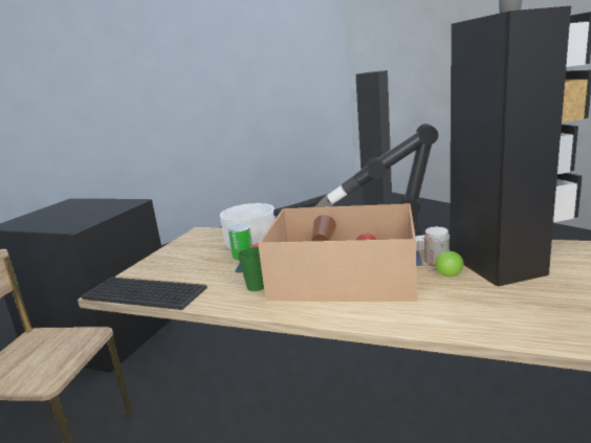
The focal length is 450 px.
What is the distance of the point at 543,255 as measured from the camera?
1.186 metres

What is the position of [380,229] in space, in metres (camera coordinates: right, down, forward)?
(0.268, 0.026, 1.414)

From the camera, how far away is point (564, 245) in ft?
4.528

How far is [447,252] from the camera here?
1.249 m

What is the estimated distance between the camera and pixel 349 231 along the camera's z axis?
1.436 metres

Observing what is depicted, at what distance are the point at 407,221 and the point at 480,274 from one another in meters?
0.266

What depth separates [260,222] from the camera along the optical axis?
159.1cm

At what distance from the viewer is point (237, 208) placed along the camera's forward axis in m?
1.750

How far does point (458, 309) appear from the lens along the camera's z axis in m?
1.097

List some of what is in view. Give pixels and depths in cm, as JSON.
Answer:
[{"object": "cup", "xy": [323, 228], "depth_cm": 132.8}, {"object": "can", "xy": [239, 238], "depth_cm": 149.4}, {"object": "keyboard", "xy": [146, 292], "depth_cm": 132.7}]

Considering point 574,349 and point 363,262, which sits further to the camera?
point 363,262

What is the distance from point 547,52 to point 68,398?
247.6cm

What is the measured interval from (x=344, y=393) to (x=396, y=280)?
1165 millimetres

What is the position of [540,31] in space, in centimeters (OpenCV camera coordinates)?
(54.8, -42.4, 100.1)

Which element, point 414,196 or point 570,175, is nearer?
point 570,175

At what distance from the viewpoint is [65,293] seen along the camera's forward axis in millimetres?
2359

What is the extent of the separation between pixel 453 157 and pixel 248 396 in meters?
1.498
